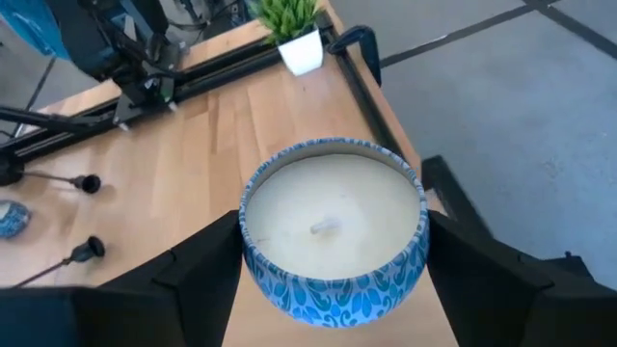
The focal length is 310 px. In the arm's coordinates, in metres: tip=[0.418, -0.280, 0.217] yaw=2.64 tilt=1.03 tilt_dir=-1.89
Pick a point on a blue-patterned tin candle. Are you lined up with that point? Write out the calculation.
Blue-patterned tin candle: pixel (332, 226)
Going straight down, the gripper lands at: (337, 224)
Error right in the image ≈ 0.000 m
Error up in the image ≈ -0.007 m
Image right, in the arm's axes = (cos(yaw), sin(yaw)) = (cos(2.64), sin(2.64)) = (-0.877, 0.481)
Image up, in the arm's axes = (-sin(yaw), cos(yaw)) = (-0.481, -0.877)
Move = error right × image right + error up × image up = 0.000 × (-0.877, 0.481) + (-0.007) × (-0.481, -0.877) = (0.003, 0.006) m
Target = tip + move = (0.418, -0.280) + (0.003, 0.006) = (0.421, -0.274) m
Length of the move = √(0.003² + 0.006²) = 0.007 m
Lined up (within 0.02 m)? 0.007 < 0.02, so yes
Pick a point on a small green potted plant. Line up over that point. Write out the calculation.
Small green potted plant: pixel (293, 28)
Going straight down, the gripper lands at: (337, 224)
Error right in the image ≈ -0.072 m
Error up in the image ≈ 0.397 m
Image right, in the arm's axes = (cos(yaw), sin(yaw)) = (cos(2.64), sin(2.64)) = (-0.877, 0.481)
Image up, in the arm's axes = (-sin(yaw), cos(yaw)) = (-0.481, -0.877)
Move = error right × image right + error up × image up = -0.072 × (-0.877, 0.481) + 0.397 × (-0.481, -0.877) = (-0.128, -0.383) m
Target = tip + move = (0.418, -0.280) + (-0.128, -0.383) = (0.290, -0.663) m
Length of the move = √((-0.128)² + (-0.383)²) = 0.404 m
Lined up before the move (within 0.02 m)? 0.404 ≥ 0.02, so no
